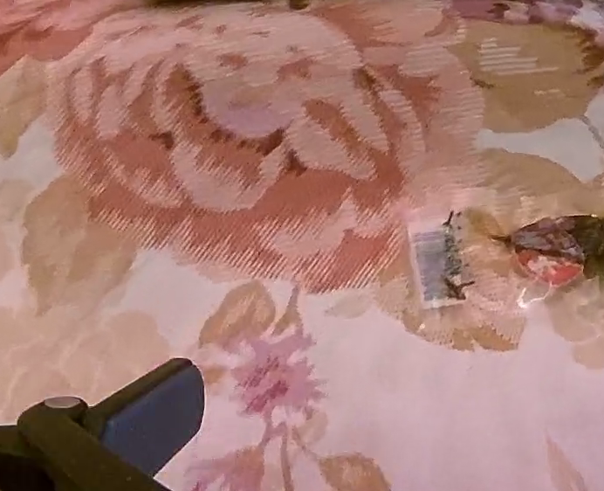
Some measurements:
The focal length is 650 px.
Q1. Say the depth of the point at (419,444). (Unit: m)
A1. 0.177

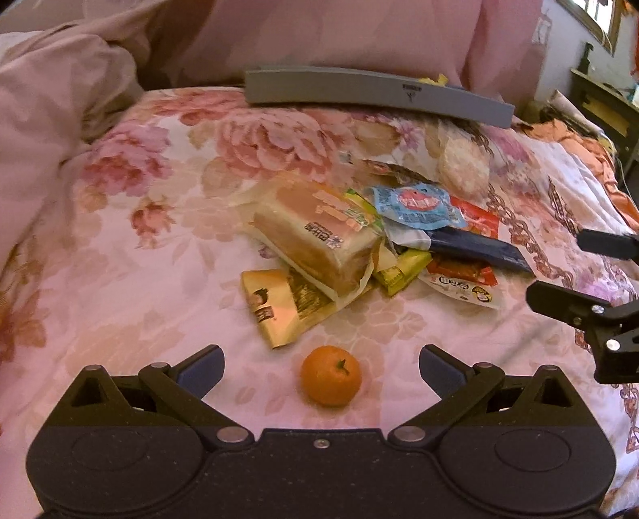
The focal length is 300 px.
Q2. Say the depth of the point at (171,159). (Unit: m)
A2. 0.265

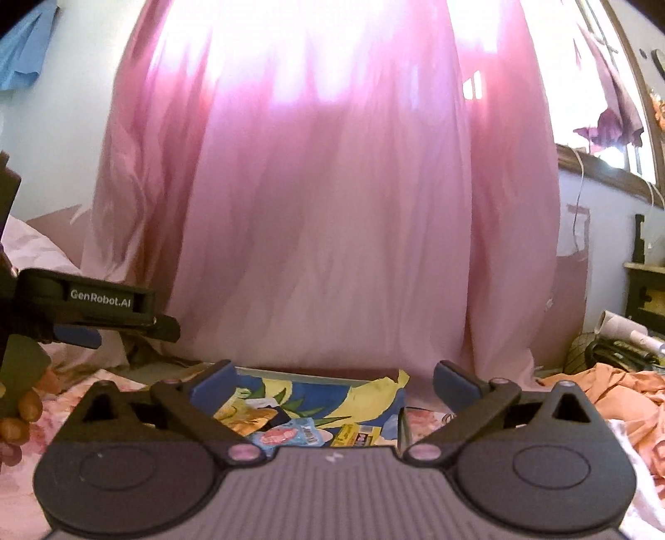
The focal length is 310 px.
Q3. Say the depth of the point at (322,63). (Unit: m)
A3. 0.513

